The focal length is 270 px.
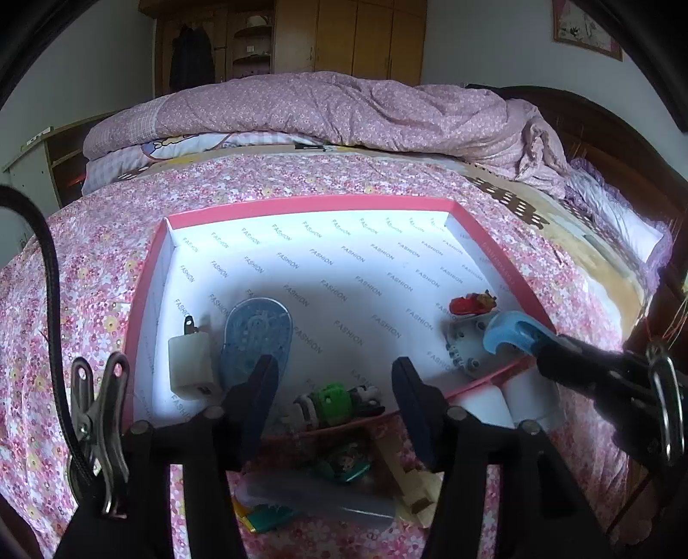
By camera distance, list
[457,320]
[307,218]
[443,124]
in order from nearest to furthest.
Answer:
[457,320], [307,218], [443,124]

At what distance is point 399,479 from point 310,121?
2.388ft

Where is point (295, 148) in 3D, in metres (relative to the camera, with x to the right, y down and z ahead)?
(-0.099, -0.380, 0.606)

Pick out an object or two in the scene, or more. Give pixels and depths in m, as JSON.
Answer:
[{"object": "white plug", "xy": [188, 366], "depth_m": 0.116}, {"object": "rumpled pink quilt", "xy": [344, 112], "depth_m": 0.593}, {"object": "pink-rimmed box", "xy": [310, 201], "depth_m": 0.218}, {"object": "grey tube", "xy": [318, 503], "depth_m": 0.086}]

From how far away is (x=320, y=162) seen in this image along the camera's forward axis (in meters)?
0.448

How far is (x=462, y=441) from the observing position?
0.207 feet

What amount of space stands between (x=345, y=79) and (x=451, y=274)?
0.766 metres

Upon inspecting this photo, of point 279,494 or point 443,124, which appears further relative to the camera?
point 443,124

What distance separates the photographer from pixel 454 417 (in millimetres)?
73

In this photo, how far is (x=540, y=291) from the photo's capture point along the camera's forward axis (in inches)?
8.49

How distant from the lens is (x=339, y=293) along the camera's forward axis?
18.9cm

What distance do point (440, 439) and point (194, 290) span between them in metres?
0.179

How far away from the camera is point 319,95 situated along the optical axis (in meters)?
0.588

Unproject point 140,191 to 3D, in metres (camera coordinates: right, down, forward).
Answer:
(-0.313, -0.167, 0.320)

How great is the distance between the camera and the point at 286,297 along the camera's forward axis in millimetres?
181

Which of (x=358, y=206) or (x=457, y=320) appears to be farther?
(x=358, y=206)

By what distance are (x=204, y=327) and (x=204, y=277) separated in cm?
4.7

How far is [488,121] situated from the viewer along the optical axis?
1.673ft
